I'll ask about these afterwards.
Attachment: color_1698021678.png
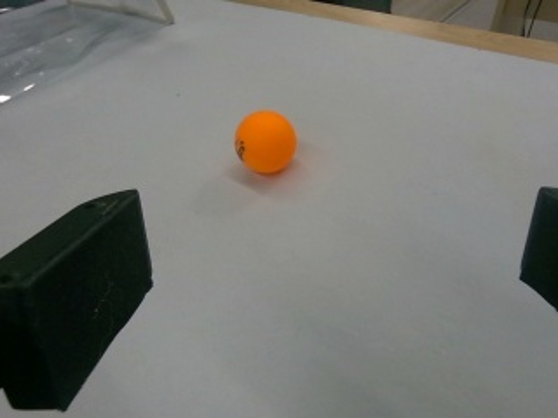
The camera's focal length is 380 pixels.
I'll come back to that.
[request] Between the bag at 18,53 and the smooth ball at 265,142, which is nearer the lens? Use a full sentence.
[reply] When the smooth ball at 265,142 and the bag at 18,53 are compared by distance to the camera, the closer is the smooth ball.
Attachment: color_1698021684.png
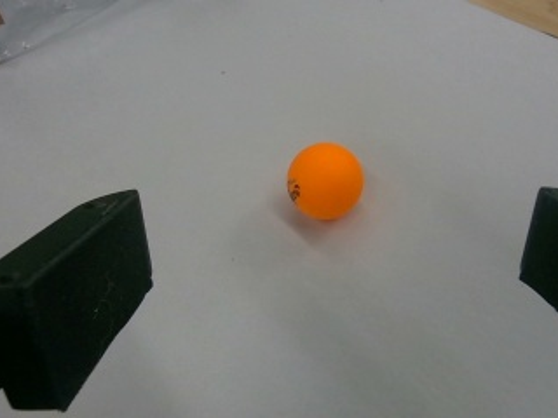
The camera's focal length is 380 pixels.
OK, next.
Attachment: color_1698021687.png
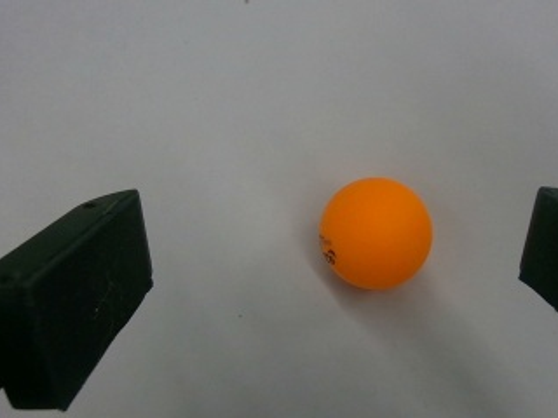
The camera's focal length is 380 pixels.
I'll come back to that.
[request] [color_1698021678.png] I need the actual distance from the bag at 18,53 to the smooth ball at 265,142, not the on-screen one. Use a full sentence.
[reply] The distance from the bag at 18,53 to the smooth ball at 265,142 is 38.3 centimetres.
